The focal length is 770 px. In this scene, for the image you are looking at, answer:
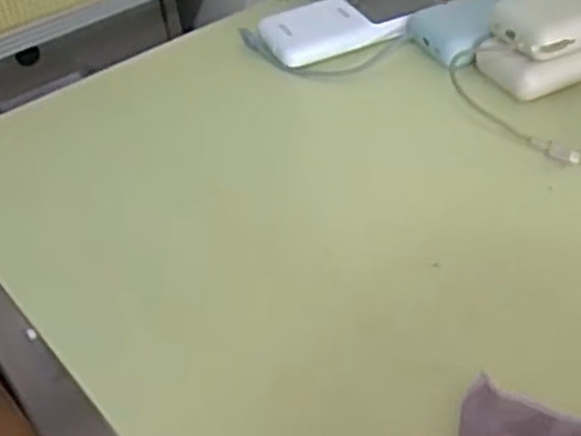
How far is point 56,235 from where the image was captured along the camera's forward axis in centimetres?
57.1

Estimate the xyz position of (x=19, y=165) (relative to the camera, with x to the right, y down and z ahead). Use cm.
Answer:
(-19.3, -3.7, 56.8)

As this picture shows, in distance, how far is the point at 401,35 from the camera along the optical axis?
59.9 centimetres

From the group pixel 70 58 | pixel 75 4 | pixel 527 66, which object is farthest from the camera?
pixel 70 58

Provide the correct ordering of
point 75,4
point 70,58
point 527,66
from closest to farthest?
point 527,66 < point 75,4 < point 70,58

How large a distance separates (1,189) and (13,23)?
0.688ft

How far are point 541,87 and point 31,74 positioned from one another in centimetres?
50.6

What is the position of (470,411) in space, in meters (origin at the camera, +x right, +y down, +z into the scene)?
(0.081, 0.087, 0.338)

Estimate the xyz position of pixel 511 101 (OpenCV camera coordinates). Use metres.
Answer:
(0.160, -0.084, 0.544)

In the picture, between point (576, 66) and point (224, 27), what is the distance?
28.6 centimetres

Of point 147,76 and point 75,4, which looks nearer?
point 147,76

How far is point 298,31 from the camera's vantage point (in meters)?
0.61

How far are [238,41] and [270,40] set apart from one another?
2.9 cm

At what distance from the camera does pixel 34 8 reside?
70.0cm

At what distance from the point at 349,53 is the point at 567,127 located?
18.1 centimetres

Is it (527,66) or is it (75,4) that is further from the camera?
(75,4)

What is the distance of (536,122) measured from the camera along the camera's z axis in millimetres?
519

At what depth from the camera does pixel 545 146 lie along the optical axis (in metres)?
0.48

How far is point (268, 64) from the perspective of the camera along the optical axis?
0.60 metres

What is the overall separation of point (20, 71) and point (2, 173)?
0.820 ft

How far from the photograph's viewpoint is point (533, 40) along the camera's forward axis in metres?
0.51

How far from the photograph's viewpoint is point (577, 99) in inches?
21.10

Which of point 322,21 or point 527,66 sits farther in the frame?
point 322,21
